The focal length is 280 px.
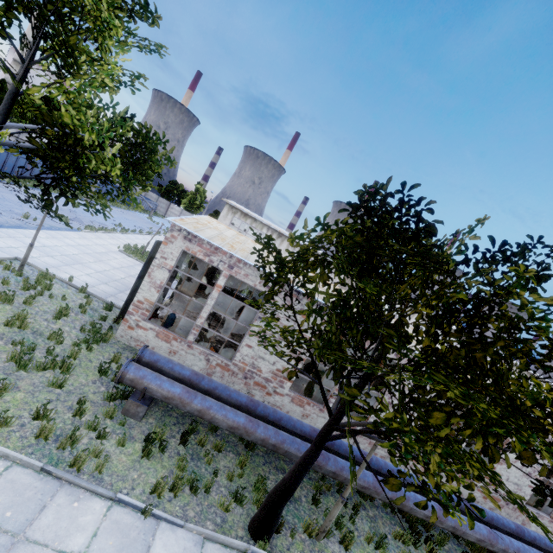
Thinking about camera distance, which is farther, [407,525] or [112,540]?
[407,525]

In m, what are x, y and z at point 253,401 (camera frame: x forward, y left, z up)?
(9.01, 0.75, -4.07)

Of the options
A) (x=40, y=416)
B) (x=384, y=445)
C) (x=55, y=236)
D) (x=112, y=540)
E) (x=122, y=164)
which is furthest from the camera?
(x=55, y=236)

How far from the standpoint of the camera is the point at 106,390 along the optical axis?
8031 mm

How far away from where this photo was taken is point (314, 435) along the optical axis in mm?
9156

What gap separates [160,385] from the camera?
754cm

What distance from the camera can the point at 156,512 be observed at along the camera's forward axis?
5602 mm

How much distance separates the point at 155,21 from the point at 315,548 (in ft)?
42.3

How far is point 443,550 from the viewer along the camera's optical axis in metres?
9.02

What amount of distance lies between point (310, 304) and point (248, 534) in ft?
18.6

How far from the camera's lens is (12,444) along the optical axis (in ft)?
18.2

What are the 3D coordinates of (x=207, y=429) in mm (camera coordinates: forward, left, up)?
(8586, 2133, -4763)

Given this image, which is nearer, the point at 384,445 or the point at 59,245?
the point at 384,445

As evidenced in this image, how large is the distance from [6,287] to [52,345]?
14.0 feet

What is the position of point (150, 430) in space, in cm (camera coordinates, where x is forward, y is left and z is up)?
(754, 343, -420)

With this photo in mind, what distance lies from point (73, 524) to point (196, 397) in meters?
3.33

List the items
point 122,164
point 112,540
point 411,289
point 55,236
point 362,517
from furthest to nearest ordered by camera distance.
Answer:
point 55,236 > point 362,517 > point 122,164 > point 112,540 > point 411,289

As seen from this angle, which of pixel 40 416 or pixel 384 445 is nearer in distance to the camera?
pixel 384 445

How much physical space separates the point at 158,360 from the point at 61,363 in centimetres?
255

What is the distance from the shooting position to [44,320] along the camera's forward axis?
31.1 ft

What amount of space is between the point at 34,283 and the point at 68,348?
4488 mm

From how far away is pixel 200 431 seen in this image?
8.44 metres

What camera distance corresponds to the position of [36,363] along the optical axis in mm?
7379
